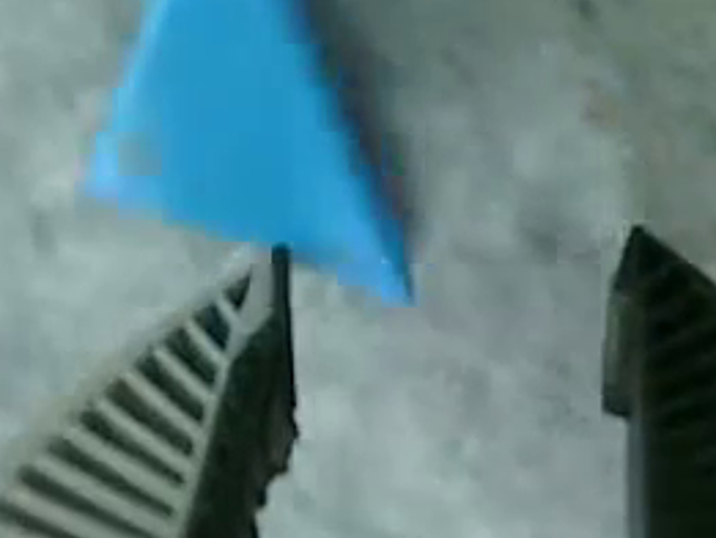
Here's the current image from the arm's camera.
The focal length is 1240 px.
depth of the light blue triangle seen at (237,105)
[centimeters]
11
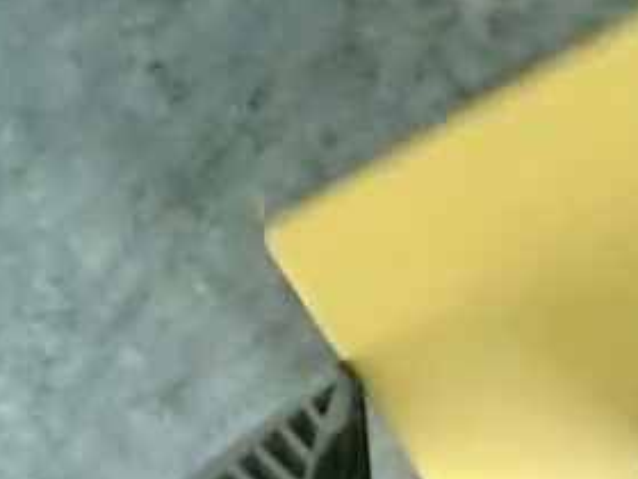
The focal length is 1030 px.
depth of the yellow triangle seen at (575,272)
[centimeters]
12
